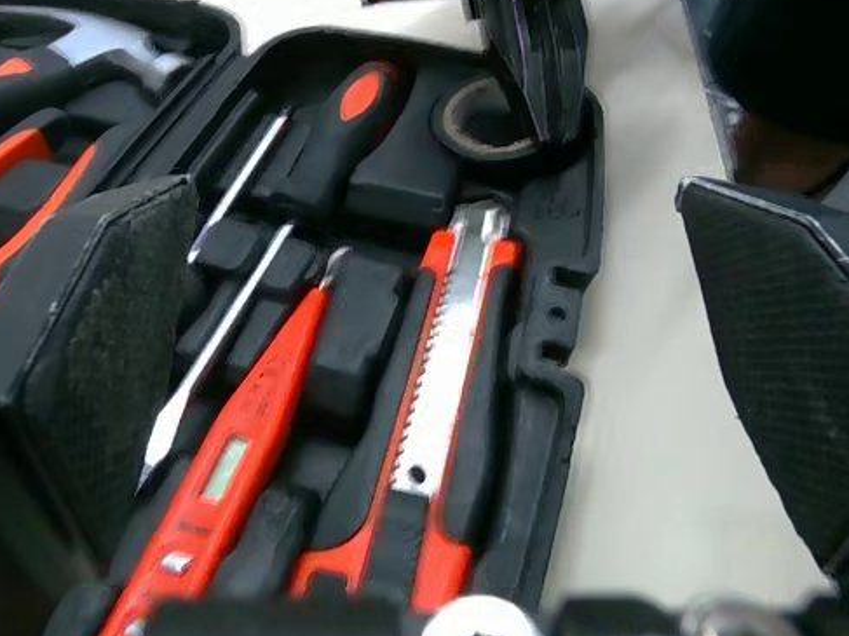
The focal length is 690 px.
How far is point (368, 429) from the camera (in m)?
0.175
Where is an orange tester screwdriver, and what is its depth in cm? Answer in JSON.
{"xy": [199, 530], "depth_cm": 15.4}
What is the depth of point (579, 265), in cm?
19.8
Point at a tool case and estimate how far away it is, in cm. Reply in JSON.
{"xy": [2, 527], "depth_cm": 5.8}
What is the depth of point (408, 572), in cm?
14.8
